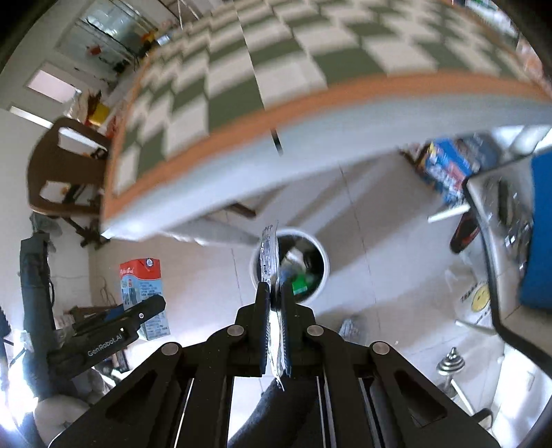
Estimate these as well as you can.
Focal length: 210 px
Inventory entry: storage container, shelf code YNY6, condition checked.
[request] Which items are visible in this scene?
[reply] A table, a brown chair, a round container holding several items, a dark gripper and assorted packages are visible.
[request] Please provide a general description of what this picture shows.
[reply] The picture is a wide-angle view of a cluttered room in which a dark gripper extends over a pale floor near a table with a checkered top.
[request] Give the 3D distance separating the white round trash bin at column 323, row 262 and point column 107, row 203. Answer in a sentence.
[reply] Measured point to point, the white round trash bin at column 323, row 262 and point column 107, row 203 are 23.3 inches apart.
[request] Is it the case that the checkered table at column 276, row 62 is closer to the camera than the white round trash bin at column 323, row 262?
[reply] yes
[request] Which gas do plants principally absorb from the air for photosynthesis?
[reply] Carbon dioxide
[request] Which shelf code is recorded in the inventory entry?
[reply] YNY6
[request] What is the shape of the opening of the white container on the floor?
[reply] The opening of the white container is round.
